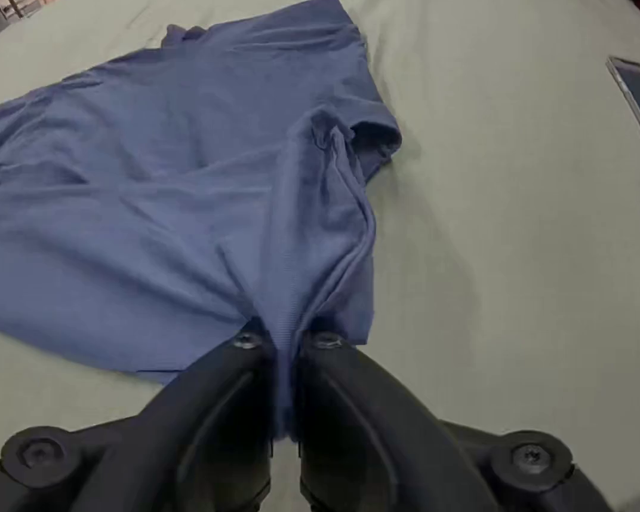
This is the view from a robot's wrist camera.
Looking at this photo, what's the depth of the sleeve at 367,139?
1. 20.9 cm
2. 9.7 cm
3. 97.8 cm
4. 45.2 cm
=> 1.
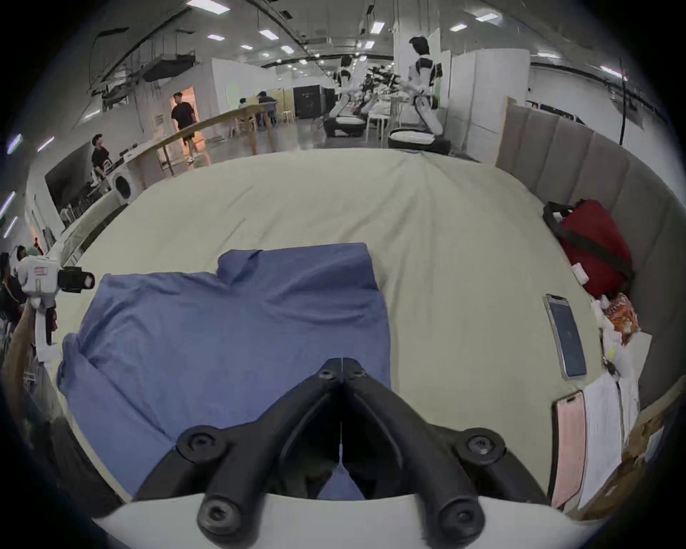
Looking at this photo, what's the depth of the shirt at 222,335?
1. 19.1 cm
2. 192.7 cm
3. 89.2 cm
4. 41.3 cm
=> 1.
